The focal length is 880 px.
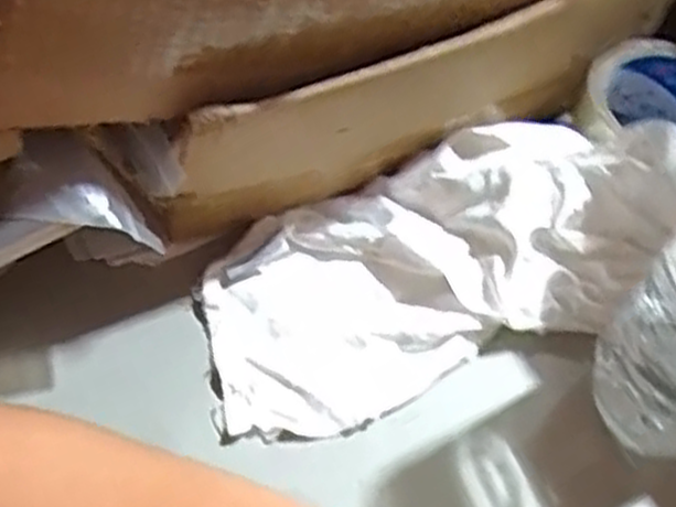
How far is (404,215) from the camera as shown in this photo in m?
0.458

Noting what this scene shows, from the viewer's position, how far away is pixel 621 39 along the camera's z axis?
1.581 ft

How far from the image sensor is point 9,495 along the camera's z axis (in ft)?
0.973

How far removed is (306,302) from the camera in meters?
0.440

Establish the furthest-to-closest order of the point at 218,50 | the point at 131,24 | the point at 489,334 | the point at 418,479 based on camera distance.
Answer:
1. the point at 489,334
2. the point at 418,479
3. the point at 218,50
4. the point at 131,24

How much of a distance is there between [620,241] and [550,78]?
0.311 feet

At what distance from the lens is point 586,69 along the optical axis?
484mm

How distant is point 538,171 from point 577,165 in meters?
0.019

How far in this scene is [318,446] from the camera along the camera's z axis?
406 mm

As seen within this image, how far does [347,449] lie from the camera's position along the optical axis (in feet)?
1.332

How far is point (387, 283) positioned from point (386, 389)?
59mm

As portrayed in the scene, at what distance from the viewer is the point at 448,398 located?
42.3 centimetres

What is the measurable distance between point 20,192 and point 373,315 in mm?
180

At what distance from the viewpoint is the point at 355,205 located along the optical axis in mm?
470

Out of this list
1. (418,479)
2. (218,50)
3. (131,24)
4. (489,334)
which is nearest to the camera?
(131,24)

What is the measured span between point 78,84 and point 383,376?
19.8cm

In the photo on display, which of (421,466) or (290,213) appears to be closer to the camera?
(421,466)

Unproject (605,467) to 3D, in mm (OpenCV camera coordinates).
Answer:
(121, 97, 411)

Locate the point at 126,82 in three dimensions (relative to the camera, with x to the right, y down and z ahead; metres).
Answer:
(-0.080, -0.064, 0.327)

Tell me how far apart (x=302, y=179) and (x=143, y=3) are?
159 mm

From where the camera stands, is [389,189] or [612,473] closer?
[612,473]

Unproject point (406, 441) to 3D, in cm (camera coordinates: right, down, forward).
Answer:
(3.1, 8.6, 41.1)

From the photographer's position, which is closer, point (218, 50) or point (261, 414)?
point (218, 50)
